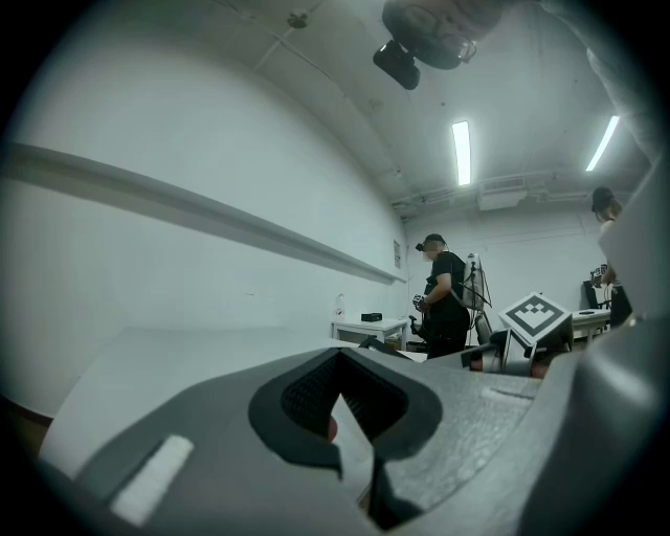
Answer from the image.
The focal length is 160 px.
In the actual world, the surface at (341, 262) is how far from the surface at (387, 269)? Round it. 42in
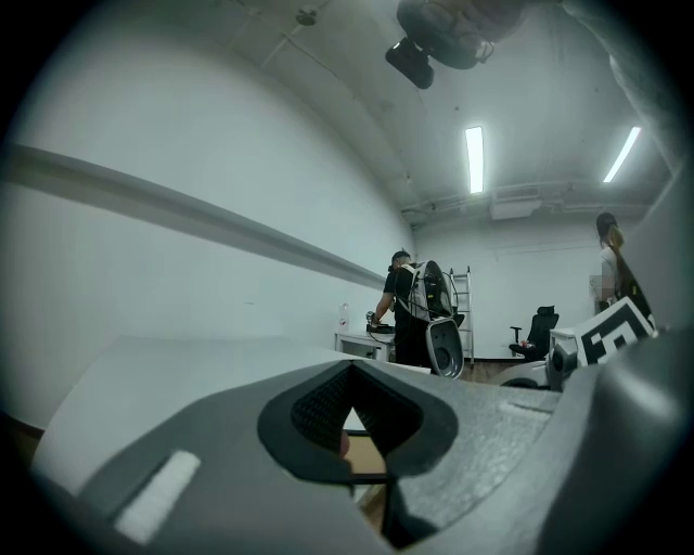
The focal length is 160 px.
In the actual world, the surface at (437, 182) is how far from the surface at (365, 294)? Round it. 94in
